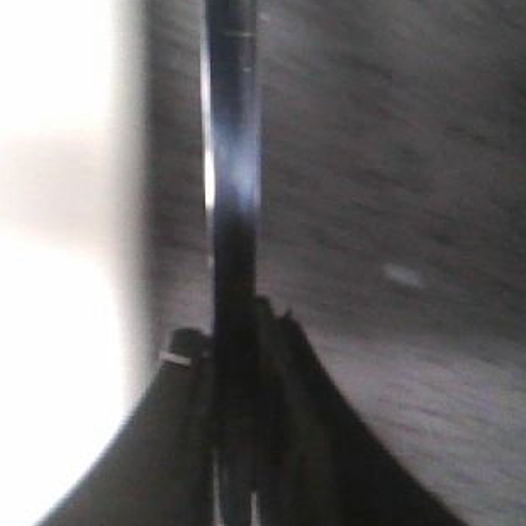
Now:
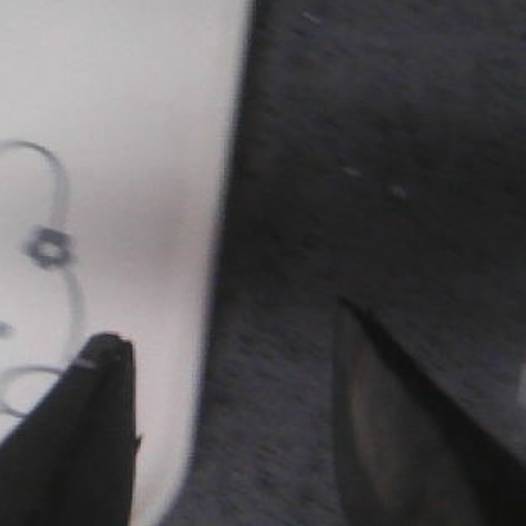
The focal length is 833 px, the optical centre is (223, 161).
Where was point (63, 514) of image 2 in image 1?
on the gripper
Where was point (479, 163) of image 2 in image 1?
out of view
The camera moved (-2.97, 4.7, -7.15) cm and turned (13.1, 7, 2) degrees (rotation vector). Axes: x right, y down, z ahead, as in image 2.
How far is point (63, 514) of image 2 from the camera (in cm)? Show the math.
Match in image 1: it moves with the camera, so can't triangulate
Depth ≈ 7.3 cm
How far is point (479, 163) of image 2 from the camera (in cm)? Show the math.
Match in image 1: out of view, so can't triangulate
Depth ≈ 22.2 cm
